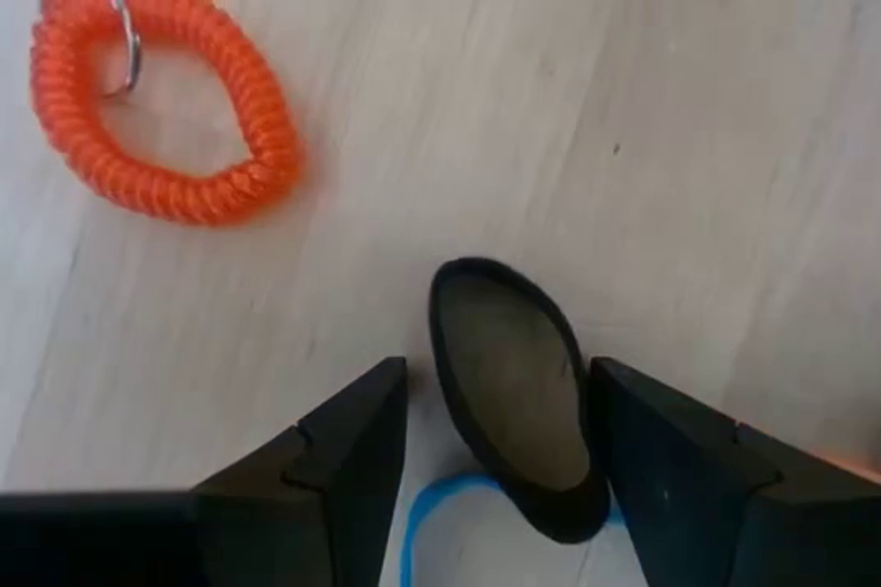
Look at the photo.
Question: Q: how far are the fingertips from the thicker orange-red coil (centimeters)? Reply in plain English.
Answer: Around 7.8 cm, I'd say.

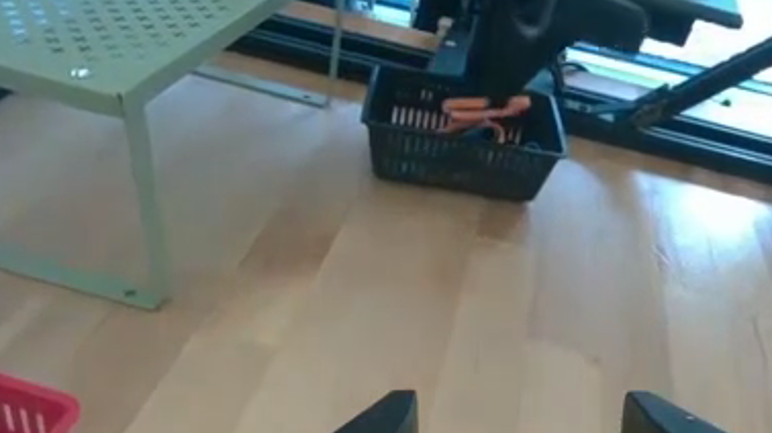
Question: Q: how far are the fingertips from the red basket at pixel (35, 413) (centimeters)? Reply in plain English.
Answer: Around 23.1 cm, I'd say.

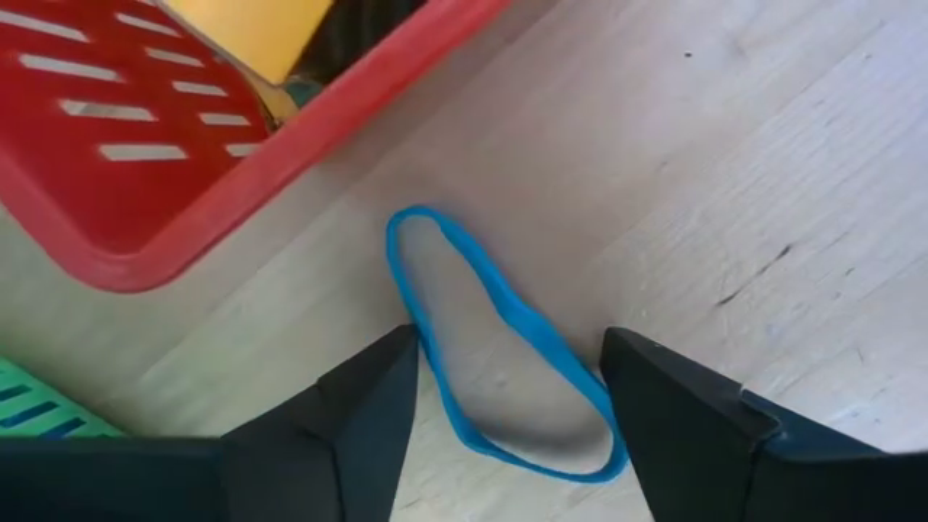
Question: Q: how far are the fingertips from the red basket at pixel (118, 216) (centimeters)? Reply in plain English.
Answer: Around 8.0 cm, I'd say.

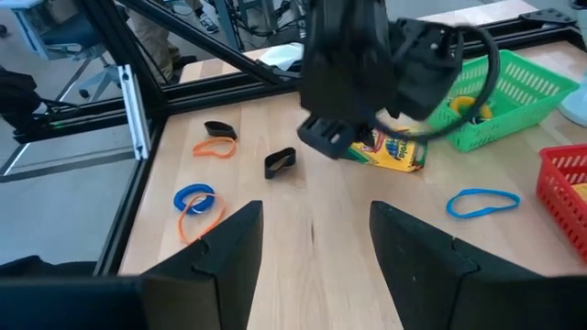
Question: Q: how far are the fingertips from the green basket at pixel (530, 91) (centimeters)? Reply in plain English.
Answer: Around 44.2 cm, I'd say.

